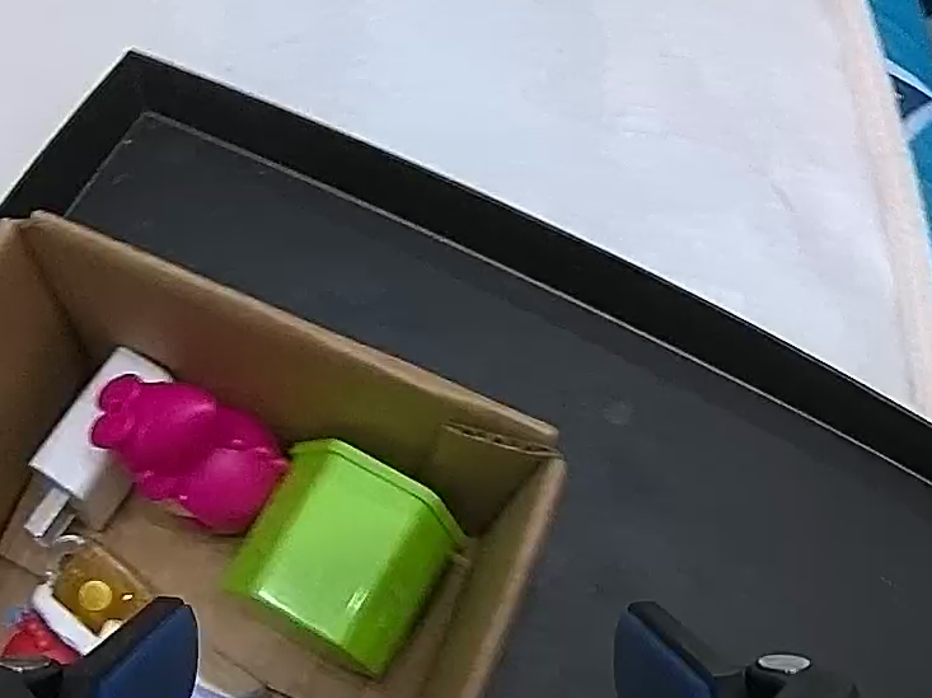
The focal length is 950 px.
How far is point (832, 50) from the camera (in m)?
0.400
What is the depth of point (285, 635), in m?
0.278
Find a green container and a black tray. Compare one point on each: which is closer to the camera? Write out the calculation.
Green container: pixel (345, 557), depth ≈ 25.6 cm
Black tray: pixel (746, 488), depth ≈ 32.8 cm
Depths: 25.6 < 32.8
Closer: green container
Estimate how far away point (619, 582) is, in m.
0.315
